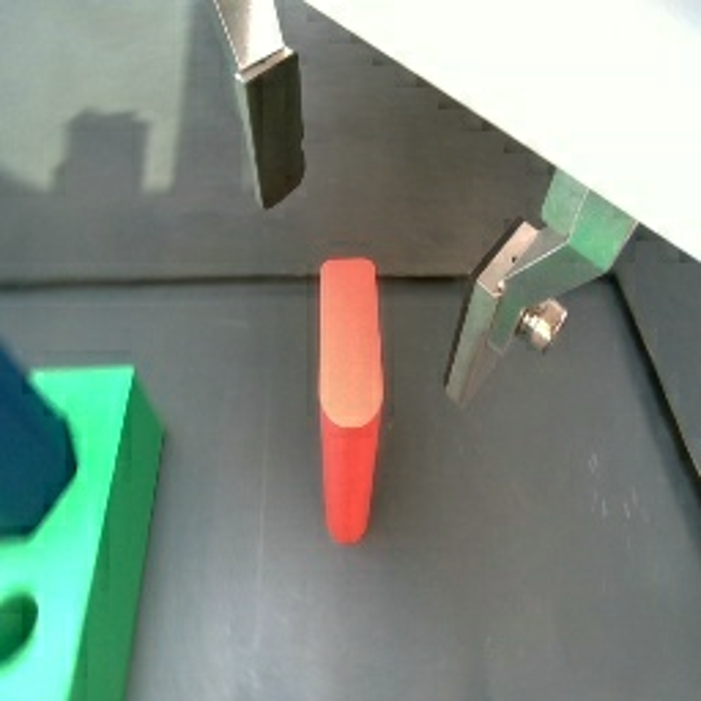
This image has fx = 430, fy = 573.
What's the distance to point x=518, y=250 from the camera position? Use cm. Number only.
9.8
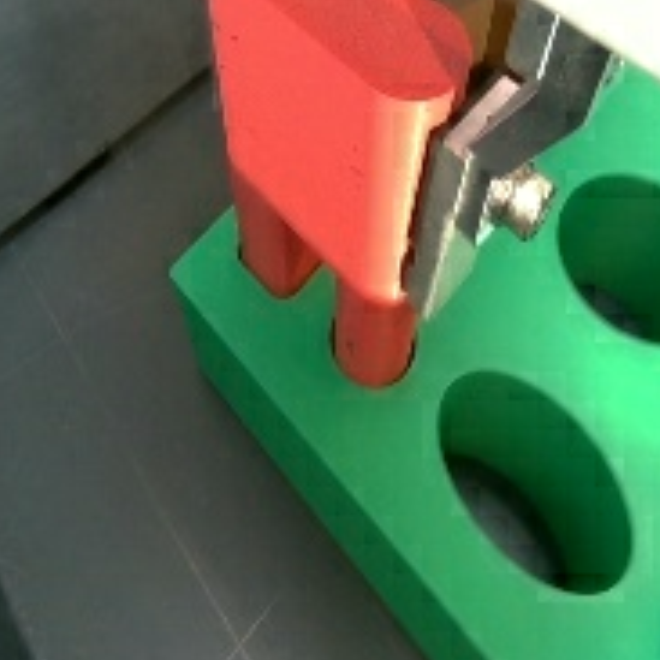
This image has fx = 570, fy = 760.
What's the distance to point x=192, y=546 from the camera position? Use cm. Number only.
19.7
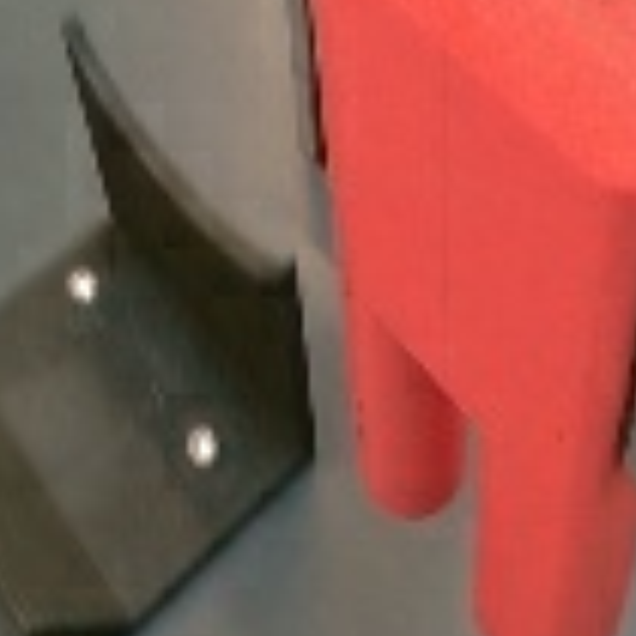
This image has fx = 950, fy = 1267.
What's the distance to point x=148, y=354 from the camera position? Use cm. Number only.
35.7
